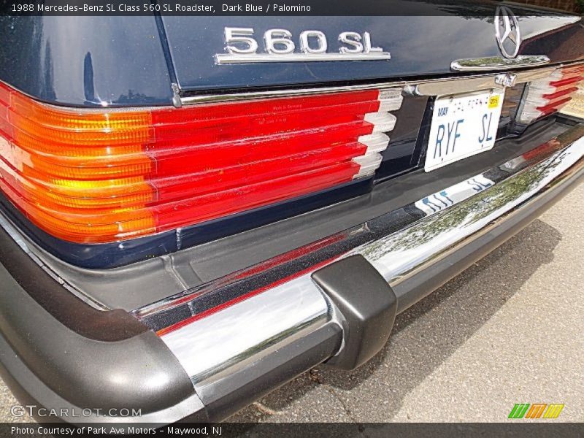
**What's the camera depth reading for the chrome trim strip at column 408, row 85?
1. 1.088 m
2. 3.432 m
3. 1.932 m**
1

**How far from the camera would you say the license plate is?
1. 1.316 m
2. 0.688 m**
1

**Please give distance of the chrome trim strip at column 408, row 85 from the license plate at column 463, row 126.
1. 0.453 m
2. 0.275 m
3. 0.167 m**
2

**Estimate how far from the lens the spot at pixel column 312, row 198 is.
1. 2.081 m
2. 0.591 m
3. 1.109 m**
3

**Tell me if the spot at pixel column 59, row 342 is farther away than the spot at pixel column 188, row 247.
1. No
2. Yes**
1

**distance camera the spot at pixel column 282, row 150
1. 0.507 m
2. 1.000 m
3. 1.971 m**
2

